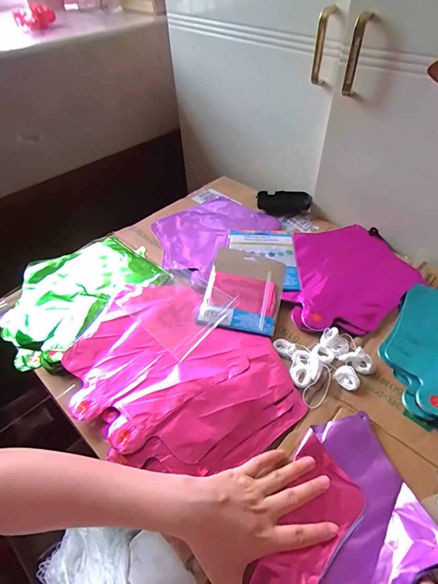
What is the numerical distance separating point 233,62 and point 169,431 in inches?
40.28

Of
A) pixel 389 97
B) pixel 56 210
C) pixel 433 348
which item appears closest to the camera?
pixel 433 348

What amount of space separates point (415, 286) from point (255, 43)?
853 mm

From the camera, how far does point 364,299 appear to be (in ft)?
1.715

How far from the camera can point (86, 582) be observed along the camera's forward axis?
1.398 ft

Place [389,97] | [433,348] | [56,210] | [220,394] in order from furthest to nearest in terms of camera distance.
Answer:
1. [56,210]
2. [389,97]
3. [433,348]
4. [220,394]

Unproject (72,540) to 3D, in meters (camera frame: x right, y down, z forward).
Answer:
(-0.213, 0.362, 0.486)

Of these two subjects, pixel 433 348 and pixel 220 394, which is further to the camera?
pixel 433 348

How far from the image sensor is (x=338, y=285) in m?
0.541

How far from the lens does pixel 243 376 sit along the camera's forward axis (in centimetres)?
43.5

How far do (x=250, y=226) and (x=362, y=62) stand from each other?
0.312m

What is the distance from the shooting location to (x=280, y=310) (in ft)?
1.682

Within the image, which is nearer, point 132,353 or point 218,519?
point 218,519

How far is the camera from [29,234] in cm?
90.8

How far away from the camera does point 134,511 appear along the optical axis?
0.293m

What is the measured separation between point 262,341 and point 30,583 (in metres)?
0.810

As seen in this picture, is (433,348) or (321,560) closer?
(321,560)

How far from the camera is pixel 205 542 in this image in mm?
295

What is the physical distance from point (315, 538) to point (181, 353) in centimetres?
25.3

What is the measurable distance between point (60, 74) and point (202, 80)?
1.254ft

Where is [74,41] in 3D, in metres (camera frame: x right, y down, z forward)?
(-0.357, -0.620, 0.828)

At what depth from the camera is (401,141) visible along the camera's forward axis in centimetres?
57.4

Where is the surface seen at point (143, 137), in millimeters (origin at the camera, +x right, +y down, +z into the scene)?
(-305, -621, 1342)
